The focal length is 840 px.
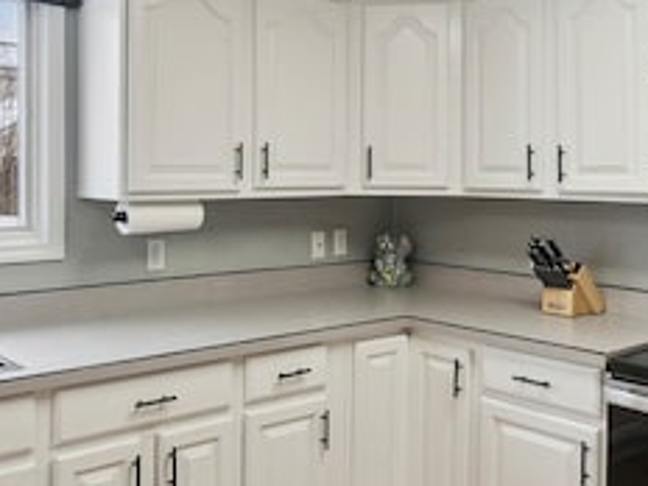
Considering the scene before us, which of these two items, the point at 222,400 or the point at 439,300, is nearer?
the point at 222,400

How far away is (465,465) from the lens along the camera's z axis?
2.84 metres

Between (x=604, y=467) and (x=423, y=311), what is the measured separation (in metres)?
0.79

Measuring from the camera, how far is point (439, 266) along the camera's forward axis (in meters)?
3.61

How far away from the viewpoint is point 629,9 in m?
2.64

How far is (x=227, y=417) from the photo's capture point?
249 cm

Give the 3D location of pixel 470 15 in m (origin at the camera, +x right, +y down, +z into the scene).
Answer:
(0.53, -0.84, 3.06)

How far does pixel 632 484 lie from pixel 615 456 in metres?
0.08

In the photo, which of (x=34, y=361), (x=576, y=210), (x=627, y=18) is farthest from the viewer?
(x=576, y=210)

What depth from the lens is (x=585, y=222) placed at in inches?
124

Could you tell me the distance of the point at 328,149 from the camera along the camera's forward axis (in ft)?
10.2

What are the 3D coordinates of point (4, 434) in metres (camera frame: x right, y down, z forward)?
(-0.78, 0.46, 2.02)

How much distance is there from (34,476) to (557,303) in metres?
1.81

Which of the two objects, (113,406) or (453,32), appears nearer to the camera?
(113,406)

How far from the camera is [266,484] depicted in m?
2.61

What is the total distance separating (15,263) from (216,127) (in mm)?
789

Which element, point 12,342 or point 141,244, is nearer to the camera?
point 12,342

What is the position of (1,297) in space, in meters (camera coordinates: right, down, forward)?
(-1.02, 0.17, 2.57)

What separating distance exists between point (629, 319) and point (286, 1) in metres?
1.62

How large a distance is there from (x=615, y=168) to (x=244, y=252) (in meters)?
1.37

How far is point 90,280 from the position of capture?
2802 mm

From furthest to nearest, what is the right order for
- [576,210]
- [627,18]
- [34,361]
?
[576,210] > [627,18] > [34,361]

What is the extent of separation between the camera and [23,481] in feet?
6.76
